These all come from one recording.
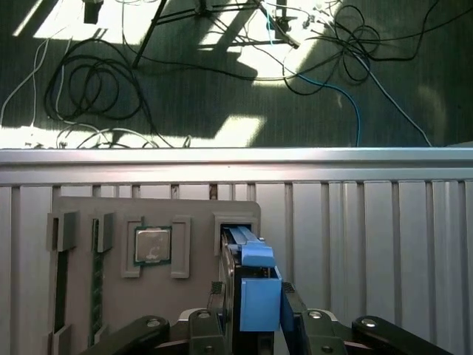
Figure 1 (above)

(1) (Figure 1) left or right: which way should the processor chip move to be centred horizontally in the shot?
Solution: right
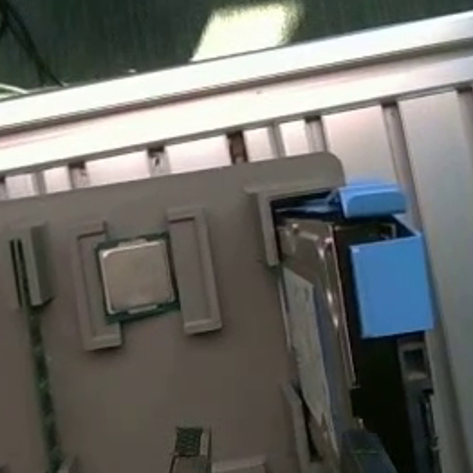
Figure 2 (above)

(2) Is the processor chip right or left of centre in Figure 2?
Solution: left
